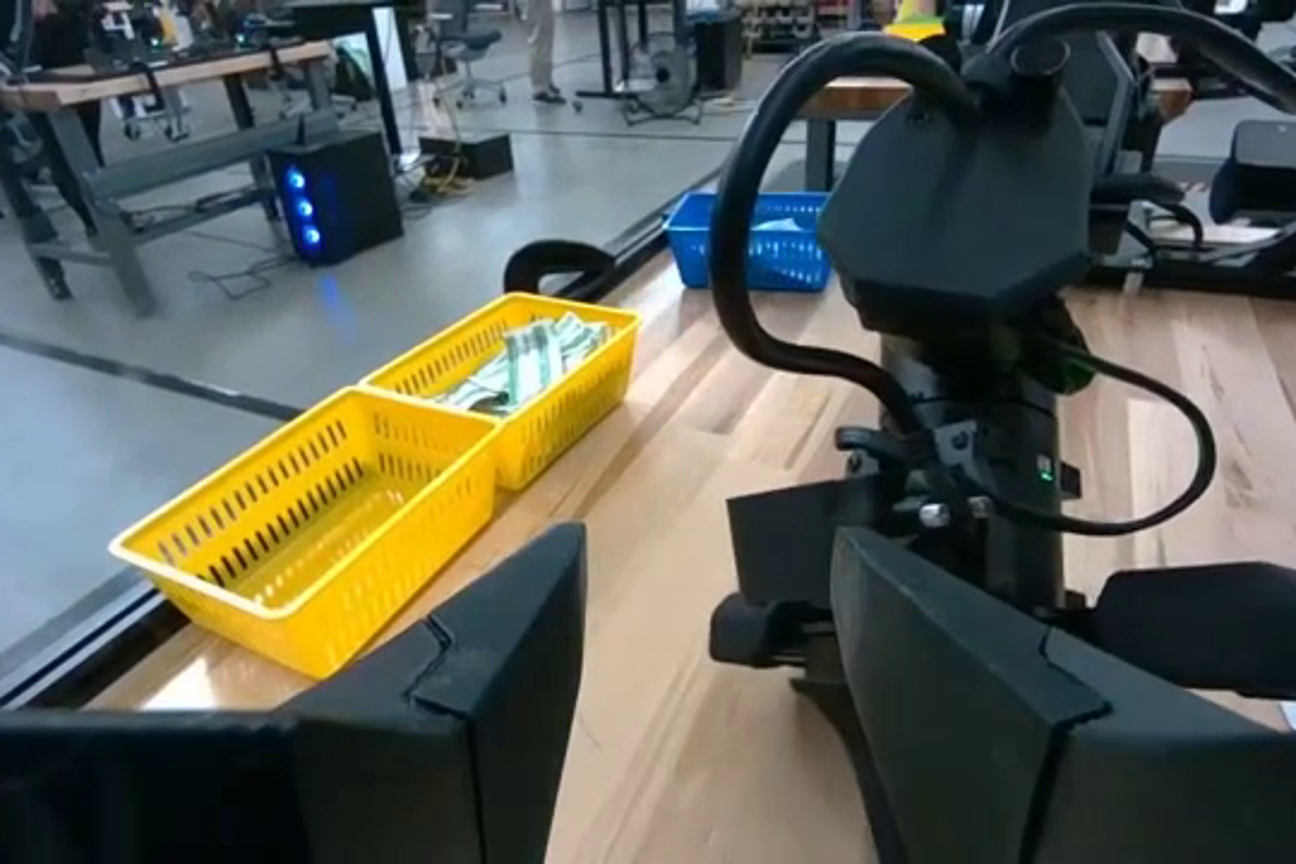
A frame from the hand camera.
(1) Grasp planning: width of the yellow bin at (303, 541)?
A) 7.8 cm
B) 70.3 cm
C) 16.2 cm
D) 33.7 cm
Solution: C
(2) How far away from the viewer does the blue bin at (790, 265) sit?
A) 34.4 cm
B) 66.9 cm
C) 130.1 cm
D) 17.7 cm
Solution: B
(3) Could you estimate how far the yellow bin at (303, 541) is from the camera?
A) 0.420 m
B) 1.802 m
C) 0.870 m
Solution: A
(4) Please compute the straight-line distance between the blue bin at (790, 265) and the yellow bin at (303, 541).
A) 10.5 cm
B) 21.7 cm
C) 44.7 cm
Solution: C
